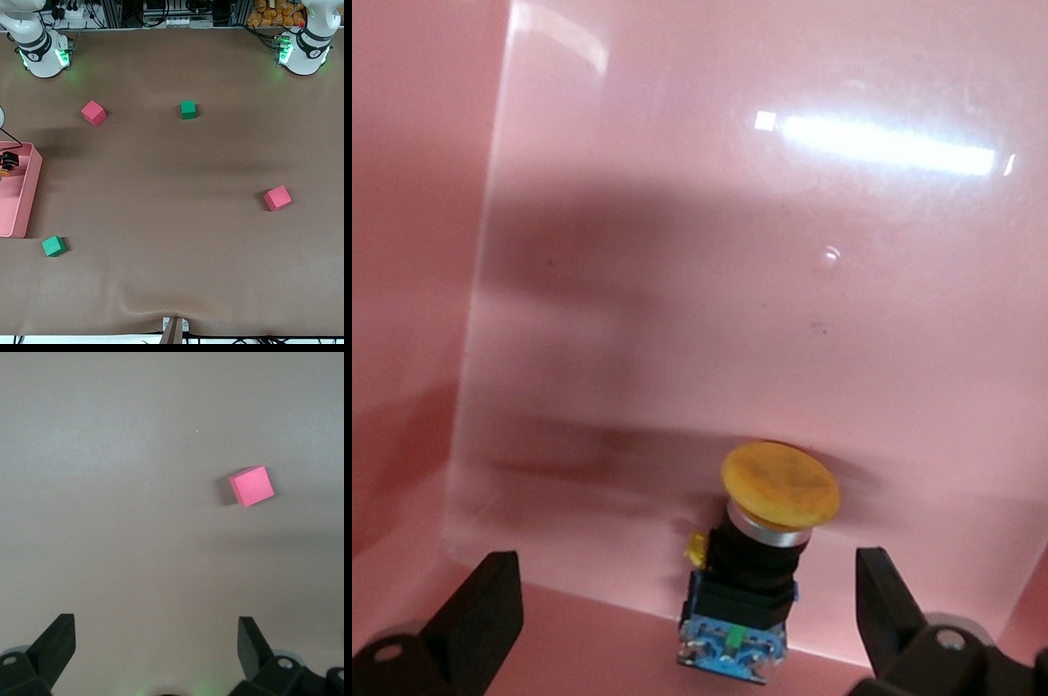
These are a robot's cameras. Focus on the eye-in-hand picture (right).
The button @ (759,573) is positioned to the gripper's right.
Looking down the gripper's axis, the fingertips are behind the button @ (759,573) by 14 mm.
